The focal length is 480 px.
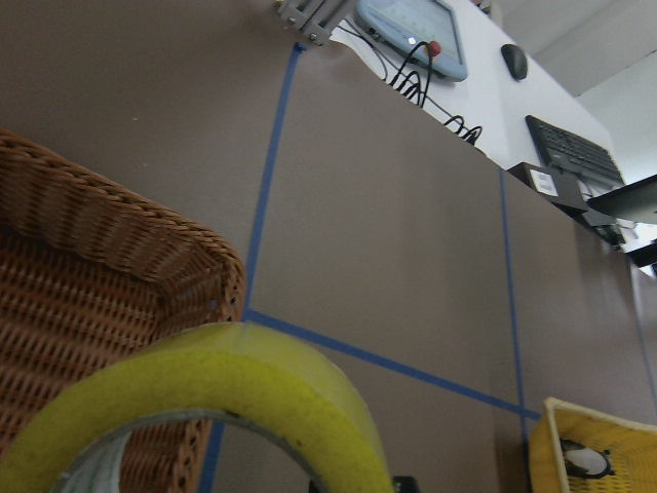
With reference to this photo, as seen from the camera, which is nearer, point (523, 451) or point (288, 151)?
point (288, 151)

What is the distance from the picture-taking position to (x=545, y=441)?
1.727 ft

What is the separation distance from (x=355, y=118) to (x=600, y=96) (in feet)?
6.676

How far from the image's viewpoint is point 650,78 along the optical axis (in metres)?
2.050

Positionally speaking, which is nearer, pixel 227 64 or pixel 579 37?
pixel 227 64

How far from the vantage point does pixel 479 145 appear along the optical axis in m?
0.990

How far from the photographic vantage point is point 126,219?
31.6 centimetres

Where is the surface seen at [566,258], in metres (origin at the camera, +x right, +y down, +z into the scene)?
(0.410, 0.017, 0.823)

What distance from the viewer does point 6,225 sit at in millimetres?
313

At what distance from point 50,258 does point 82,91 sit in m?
0.151

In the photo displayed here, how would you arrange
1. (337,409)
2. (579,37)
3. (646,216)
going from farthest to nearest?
(579,37) → (646,216) → (337,409)

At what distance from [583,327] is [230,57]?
2.206 feet

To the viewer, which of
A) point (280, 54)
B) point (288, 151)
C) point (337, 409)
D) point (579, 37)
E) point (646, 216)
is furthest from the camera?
point (579, 37)

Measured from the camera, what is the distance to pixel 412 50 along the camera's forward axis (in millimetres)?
873

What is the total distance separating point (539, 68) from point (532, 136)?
345mm

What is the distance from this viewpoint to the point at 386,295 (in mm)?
526

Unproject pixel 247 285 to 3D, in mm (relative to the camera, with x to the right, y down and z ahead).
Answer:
(-72, 32, 424)

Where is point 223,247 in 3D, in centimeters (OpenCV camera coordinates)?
(-7.5, -0.1, 33.8)

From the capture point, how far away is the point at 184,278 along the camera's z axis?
0.351 meters

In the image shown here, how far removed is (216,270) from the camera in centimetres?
33.8

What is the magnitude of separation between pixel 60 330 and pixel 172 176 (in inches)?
6.29

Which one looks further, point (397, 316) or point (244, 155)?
point (397, 316)

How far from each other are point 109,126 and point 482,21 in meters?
1.165
